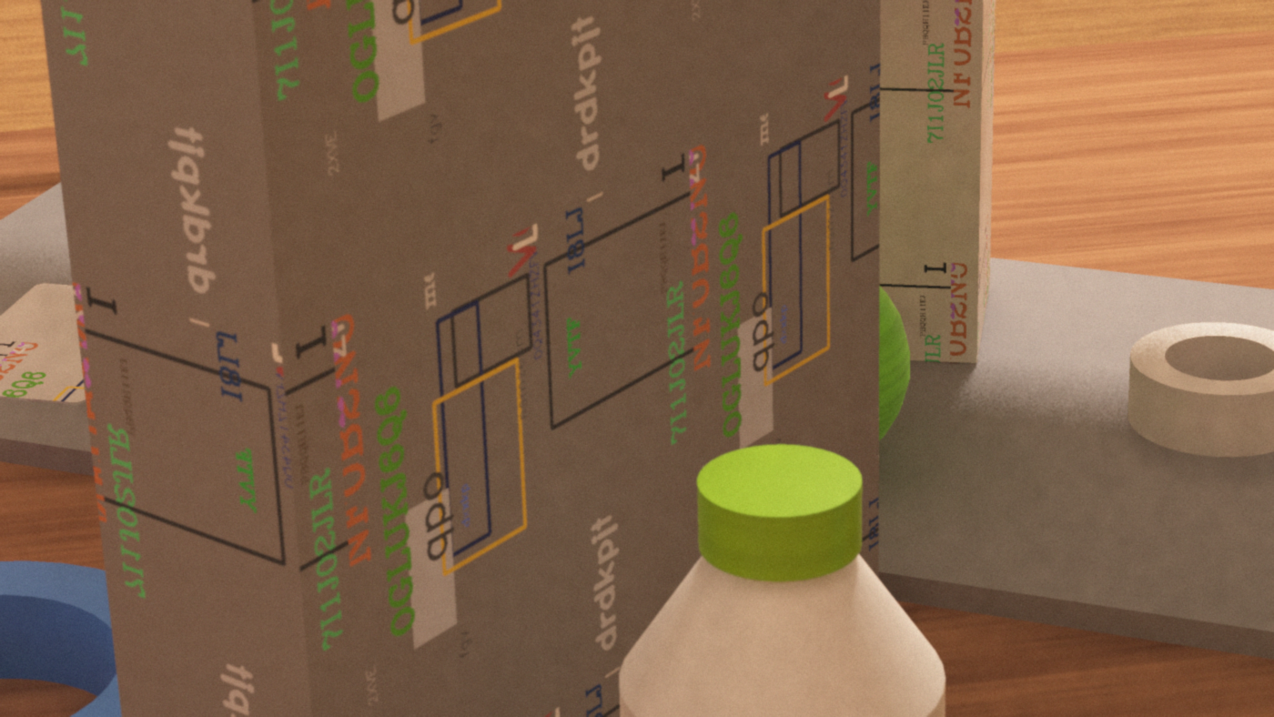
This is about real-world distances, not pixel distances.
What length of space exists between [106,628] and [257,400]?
7.63 inches

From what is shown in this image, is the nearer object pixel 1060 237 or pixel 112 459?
pixel 112 459

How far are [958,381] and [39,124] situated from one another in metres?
3.198

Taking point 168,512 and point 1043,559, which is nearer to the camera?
point 168,512

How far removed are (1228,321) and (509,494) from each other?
1.232 ft

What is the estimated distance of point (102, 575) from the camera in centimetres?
75.5

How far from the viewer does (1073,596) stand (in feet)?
2.507

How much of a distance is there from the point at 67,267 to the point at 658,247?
40.6 centimetres

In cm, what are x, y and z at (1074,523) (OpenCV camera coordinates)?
(11.7, 4.4, 80.1)

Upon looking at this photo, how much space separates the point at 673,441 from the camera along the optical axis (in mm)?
658

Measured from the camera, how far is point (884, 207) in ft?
2.897

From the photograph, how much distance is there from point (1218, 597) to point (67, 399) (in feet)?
1.140

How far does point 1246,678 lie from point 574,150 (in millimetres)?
243

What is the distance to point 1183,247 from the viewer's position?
1.002 metres

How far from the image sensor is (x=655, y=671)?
1.801 feet

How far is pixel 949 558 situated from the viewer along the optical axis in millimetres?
785

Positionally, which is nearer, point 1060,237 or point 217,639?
point 217,639

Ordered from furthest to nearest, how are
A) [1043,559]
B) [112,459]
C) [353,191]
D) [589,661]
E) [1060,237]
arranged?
[1060,237]
[1043,559]
[589,661]
[112,459]
[353,191]

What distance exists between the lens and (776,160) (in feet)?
2.184

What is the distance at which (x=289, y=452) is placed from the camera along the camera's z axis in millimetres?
556

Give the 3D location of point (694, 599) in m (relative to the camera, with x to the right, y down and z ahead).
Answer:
(0.011, 0.044, 0.547)

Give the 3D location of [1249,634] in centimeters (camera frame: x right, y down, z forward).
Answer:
(15.3, 6.9, 74.7)

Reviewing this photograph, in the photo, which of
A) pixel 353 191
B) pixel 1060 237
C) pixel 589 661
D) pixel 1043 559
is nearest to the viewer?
pixel 353 191
